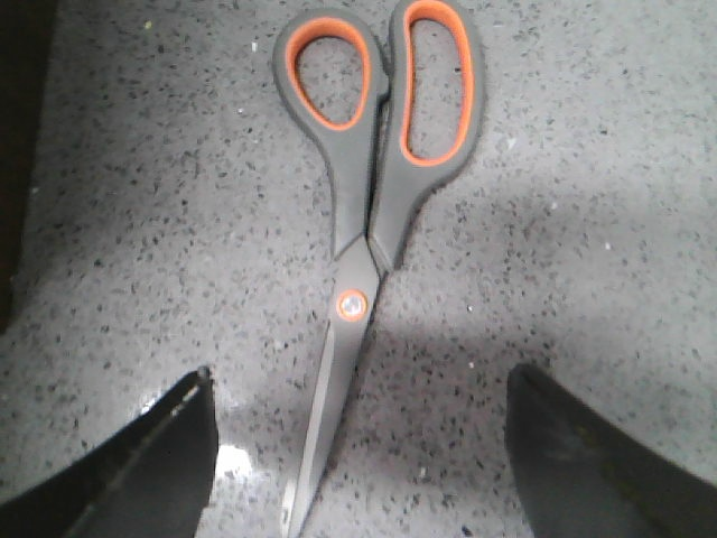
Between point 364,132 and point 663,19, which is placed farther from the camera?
point 663,19

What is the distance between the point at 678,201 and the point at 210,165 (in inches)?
7.00

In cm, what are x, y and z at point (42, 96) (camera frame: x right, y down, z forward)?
(-11.8, -5.9, 20.3)

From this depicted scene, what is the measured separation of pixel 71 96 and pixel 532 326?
7.53 inches

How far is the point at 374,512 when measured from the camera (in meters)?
0.189

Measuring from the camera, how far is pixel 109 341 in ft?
0.636

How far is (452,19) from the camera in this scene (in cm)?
20.9

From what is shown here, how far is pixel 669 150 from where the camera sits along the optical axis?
214mm

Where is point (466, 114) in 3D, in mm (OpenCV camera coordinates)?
(38, -52, 202)

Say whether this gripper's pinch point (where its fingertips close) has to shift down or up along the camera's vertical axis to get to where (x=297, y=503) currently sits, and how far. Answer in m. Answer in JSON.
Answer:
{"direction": "down", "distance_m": 0.052}

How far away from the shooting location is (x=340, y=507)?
189mm

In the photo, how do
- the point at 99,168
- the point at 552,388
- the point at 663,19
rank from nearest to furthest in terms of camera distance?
the point at 552,388, the point at 99,168, the point at 663,19

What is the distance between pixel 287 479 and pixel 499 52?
0.178 m

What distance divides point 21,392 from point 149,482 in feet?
0.457

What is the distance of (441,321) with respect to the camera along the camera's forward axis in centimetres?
20.0

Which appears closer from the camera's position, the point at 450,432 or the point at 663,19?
the point at 450,432

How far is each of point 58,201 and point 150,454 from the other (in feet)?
0.494

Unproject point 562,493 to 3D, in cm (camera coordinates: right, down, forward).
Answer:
(3.2, 3.8, 8.8)

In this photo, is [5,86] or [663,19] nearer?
[5,86]

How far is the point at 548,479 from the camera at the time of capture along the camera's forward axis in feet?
0.307

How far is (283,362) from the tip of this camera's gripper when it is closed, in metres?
0.084

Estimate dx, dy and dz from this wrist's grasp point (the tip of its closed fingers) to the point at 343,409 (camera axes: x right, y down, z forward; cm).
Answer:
(-0.7, 2.0, 7.0)

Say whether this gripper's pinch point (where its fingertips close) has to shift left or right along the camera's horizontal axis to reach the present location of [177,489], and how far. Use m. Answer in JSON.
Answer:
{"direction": "left", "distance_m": 0.031}

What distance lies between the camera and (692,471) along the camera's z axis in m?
0.196

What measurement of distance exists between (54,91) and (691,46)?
24.9 centimetres

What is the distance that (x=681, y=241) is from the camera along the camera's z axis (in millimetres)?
209

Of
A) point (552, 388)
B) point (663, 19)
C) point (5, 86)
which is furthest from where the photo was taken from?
point (663, 19)
